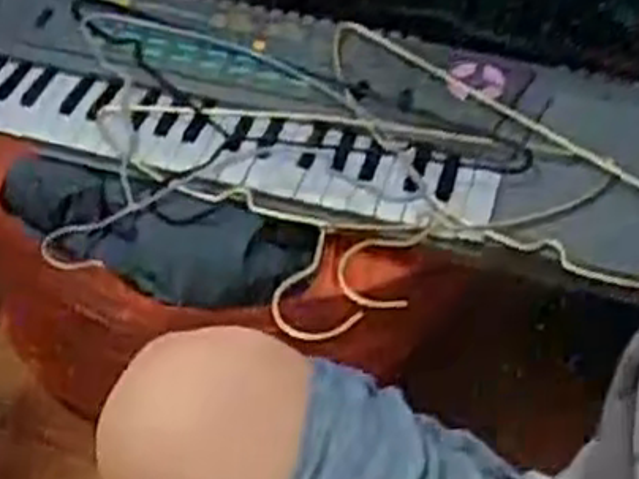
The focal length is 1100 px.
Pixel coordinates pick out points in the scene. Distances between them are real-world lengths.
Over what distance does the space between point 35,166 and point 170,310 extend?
0.16 m

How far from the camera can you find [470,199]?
2.598ft

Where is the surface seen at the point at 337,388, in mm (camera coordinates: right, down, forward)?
(8, 67, 501)

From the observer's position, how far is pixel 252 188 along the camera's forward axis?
0.80m

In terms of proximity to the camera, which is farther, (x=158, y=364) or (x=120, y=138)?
(x=120, y=138)

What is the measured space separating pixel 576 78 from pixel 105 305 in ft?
1.34

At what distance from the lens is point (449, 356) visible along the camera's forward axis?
761 mm

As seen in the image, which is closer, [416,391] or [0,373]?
[416,391]

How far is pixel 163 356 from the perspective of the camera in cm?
50.3

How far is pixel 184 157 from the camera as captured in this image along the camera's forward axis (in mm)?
827

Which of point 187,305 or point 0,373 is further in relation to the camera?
point 0,373

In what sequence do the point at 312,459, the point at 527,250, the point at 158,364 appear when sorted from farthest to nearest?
1. the point at 527,250
2. the point at 158,364
3. the point at 312,459

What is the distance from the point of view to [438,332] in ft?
2.50

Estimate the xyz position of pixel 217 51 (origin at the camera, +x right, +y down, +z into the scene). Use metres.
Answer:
(-0.084, -0.154, 0.903)

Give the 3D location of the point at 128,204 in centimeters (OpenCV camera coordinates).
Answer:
(-13.6, -2.5, 78.3)

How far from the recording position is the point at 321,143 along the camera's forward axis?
0.82m

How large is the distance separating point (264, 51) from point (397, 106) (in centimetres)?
12.7

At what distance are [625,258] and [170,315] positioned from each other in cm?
31.1

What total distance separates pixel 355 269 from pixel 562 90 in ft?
0.75

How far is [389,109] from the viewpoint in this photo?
83.9 cm

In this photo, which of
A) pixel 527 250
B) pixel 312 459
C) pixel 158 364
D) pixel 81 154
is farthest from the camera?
pixel 81 154

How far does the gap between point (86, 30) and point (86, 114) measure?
9.3 cm

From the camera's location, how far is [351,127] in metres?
0.83
